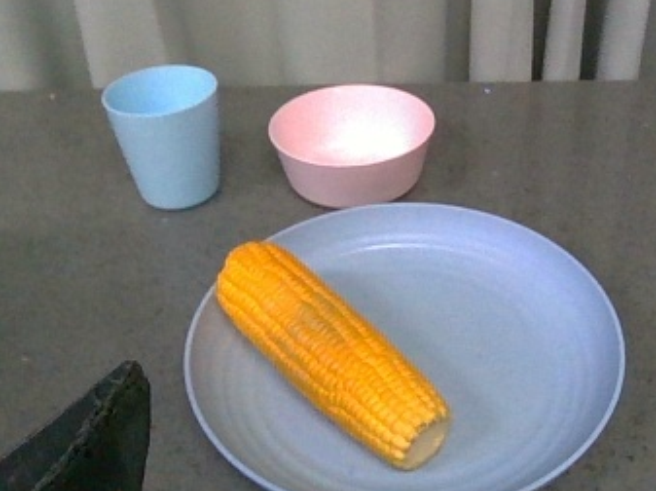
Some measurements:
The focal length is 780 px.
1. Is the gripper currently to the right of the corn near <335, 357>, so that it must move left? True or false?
True
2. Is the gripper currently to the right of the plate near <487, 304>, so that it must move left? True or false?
False
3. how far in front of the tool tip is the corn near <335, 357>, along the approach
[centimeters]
20.7cm
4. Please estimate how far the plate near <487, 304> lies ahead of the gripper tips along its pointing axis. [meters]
0.291m
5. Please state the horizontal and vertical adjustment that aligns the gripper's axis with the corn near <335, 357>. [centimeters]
Left 4.1cm and down 17.7cm
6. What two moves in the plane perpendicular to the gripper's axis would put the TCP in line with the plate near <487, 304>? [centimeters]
Right 4.0cm and down 20.9cm
